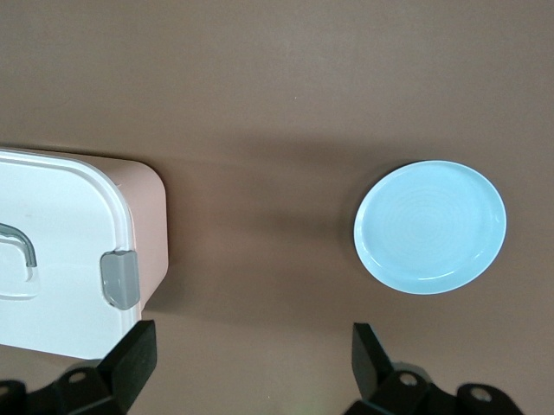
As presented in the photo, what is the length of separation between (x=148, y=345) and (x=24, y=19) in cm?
49.8

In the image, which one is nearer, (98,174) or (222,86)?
(98,174)

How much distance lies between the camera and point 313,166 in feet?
1.439

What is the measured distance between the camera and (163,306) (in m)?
0.548

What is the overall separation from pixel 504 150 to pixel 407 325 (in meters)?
0.274

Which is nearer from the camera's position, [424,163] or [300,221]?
[424,163]

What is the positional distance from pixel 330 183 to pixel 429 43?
197mm

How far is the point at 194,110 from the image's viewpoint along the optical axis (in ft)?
1.432

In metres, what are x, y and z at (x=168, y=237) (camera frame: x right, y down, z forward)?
(-0.167, 0.043, 0.504)

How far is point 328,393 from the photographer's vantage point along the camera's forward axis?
55.9cm

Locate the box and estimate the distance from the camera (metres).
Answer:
[60, 252], 0.349 metres

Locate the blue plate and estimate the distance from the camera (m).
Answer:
[430, 227], 0.440 m

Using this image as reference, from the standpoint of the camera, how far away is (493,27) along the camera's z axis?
36.2cm

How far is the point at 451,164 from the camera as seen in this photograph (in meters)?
0.400

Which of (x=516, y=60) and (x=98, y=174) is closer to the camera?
(x=98, y=174)

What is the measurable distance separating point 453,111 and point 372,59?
0.114 metres

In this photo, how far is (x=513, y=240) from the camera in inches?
17.05

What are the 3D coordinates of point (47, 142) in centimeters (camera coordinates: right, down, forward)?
(-33.6, -9.7, 48.1)

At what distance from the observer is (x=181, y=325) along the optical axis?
0.556m
